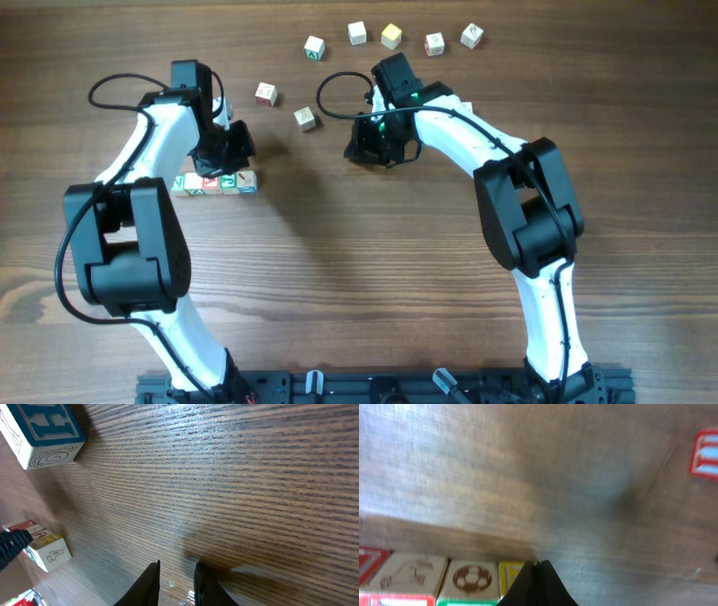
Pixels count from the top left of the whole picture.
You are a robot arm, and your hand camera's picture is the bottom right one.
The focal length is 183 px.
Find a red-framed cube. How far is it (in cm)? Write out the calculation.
Position in the image: (706, 454)
Opposite edges: (703, 429), (703, 477)
Size in the image = 477 - 429 = 48 px
True size ≈ 3.0 cm
Distance from the camera = focal length × true size / size in the image = 183 × 3.0 / 48 = 11.4 cm
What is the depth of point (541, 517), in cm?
11.7
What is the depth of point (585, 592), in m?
0.153
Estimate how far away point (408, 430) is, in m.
0.084
